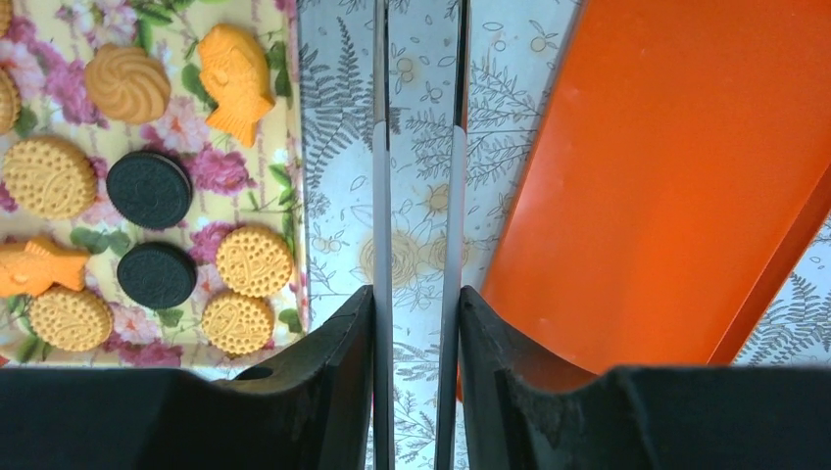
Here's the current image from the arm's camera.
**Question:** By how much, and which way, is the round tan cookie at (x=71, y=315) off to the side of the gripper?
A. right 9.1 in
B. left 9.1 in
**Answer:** B. left 9.1 in

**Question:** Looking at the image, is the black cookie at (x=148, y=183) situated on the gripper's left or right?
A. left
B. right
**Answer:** A. left

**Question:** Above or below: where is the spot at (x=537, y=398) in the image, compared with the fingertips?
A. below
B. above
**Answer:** A. below

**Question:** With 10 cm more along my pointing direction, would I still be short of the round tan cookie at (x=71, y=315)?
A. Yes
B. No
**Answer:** B. No

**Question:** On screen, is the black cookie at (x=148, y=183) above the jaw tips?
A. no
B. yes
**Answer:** B. yes

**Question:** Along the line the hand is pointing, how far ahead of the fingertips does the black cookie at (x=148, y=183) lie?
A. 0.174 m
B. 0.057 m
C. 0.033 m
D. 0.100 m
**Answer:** D. 0.100 m

